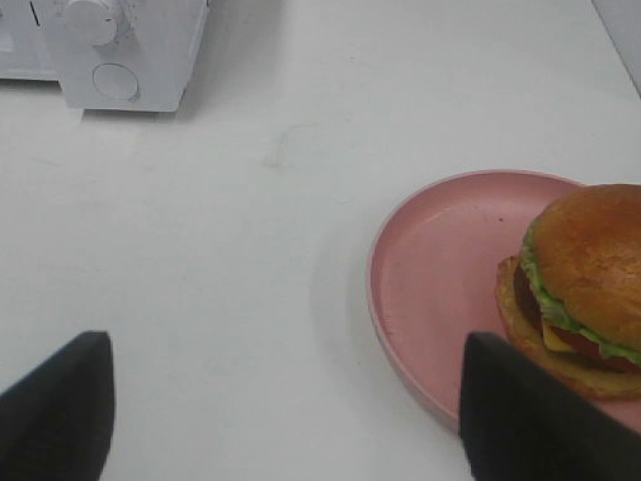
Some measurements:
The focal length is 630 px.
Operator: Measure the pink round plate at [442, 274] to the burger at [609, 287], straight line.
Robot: Around 12.0 cm
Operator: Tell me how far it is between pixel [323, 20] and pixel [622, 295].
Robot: Around 42.8 cm
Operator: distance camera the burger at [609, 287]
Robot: Around 32.4 cm
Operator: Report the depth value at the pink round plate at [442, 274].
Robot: Around 42.7 cm
